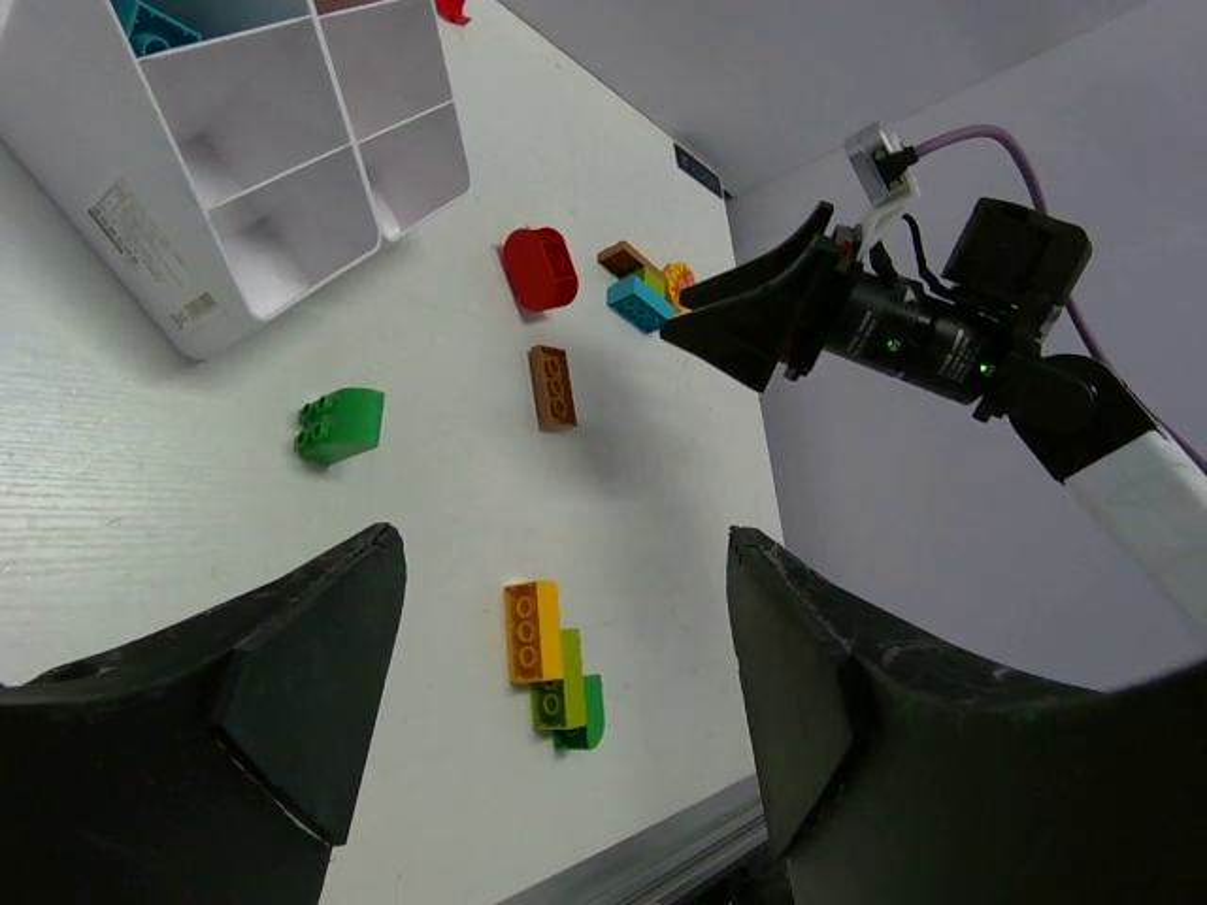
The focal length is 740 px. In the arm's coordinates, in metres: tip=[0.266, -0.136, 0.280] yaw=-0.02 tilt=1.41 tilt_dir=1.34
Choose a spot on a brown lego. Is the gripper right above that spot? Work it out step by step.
Brown lego: at (551, 368)
Where the gripper would land: (69, 662)
Offset right in the image ~ 0.263 m
Offset up in the image ~ 0.254 m
Image right, in the arm's axes = (cos(yaw), sin(yaw)) = (cos(-0.02), sin(-0.02)) = (1.000, -0.020)
Image up, in the arm's axes = (-sin(yaw), cos(yaw)) = (0.020, 1.000)
Move = offset right * image right + offset up * image up = 0.263 * (1.000, -0.020) + 0.254 * (0.020, 1.000) = (0.268, 0.249) m
New position = tip + move = (0.266, -0.136) + (0.268, 0.249) = (0.534, 0.113) m
Length of the move = sqrt(0.268**2 + 0.249**2) = 0.366 m
Lined up (within 0.02 m)? 0.366 >= 0.02, so no
